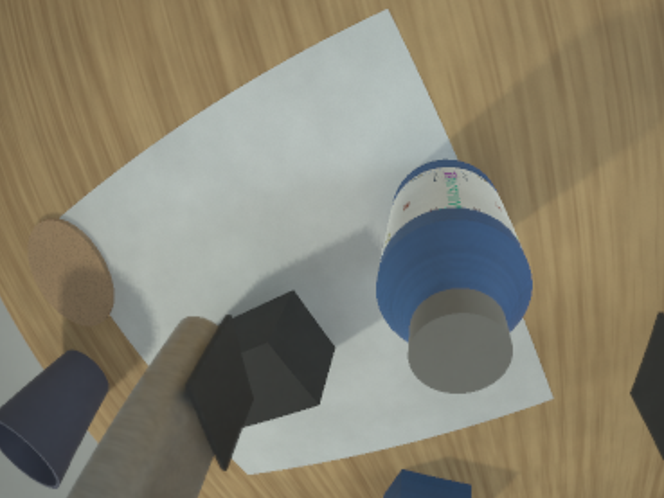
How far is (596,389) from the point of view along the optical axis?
9.91 inches

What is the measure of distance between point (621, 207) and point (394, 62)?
0.458 feet

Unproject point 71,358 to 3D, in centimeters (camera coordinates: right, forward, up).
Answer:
(-21.7, 32.0, -8.9)

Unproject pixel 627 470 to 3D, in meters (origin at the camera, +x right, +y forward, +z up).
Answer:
(0.238, 0.284, -0.191)

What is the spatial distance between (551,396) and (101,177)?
32.0 cm

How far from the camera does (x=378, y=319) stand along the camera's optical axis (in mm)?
256

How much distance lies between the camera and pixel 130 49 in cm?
21.5

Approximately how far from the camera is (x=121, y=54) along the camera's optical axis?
217 mm

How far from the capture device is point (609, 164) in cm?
19.1

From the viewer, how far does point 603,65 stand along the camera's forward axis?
171 millimetres

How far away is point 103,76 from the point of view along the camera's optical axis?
0.224 m

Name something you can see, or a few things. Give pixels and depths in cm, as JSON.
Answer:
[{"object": "block", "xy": [283, 356], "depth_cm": 22.0}, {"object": "coaster", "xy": [71, 272], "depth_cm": 28.7}, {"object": "bottle", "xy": [452, 277], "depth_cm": 12.8}, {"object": "cup", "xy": [49, 417], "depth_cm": 26.6}]

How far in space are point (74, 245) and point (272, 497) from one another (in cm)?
27.1

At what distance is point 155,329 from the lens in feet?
0.973
